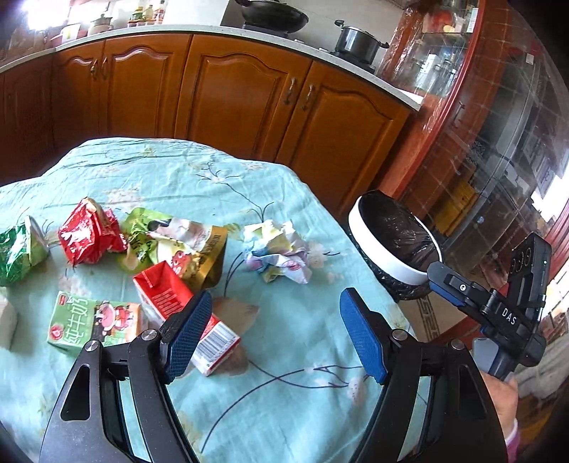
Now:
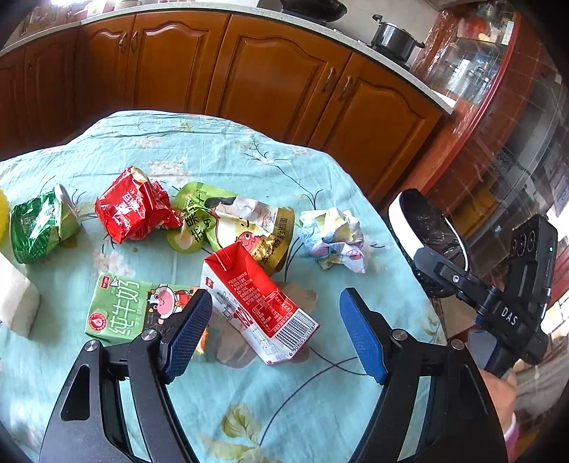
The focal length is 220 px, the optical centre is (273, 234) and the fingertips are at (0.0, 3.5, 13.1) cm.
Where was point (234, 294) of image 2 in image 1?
[158, 308]
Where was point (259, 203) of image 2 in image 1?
[192, 223]
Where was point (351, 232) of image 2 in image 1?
[290, 243]
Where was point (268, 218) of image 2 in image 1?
[202, 237]
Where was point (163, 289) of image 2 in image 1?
[105, 305]
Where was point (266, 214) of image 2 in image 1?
[201, 233]
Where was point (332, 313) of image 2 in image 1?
[275, 325]
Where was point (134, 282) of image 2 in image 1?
[84, 299]
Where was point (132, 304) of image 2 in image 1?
[82, 318]
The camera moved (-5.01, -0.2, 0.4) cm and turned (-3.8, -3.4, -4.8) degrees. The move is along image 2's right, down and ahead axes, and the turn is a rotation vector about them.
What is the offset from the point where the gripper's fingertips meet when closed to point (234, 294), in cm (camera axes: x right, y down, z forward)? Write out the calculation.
In image 1: (158, 308)
Lens distortion: too large to triangulate
Estimated depth ≈ 13.1 cm
Right of the camera = (x − centre x) × depth / focal length = (234 − 273) × 13.1 / 220 = -2.3 cm
Down from the camera = (y − centre y) × depth / focal length = (294 − 234) × 13.1 / 220 = 3.6 cm
From the fingertips = (right, down, depth) − fingertips = (-2.3, 3.6, 13.1) − (0.0, 3.5, 13.1) = (-2.3, 0.1, 0.0) cm
Would the fingertips close on that exact spot? maybe
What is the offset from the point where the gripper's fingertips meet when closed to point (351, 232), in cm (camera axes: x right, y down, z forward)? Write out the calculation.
In image 1: (290, 243)
Lens distortion: too large to triangulate
Estimated depth ≈ 21.3 cm
Right of the camera ≈ 7.9 cm
Down from the camera ≈ -0.1 cm
From the fingertips = (right, down, depth) − fingertips = (7.9, -0.1, 21.3) − (0.0, 3.5, 13.1) = (7.9, -3.6, 8.2) cm
Would the fingertips close on that exact spot? no
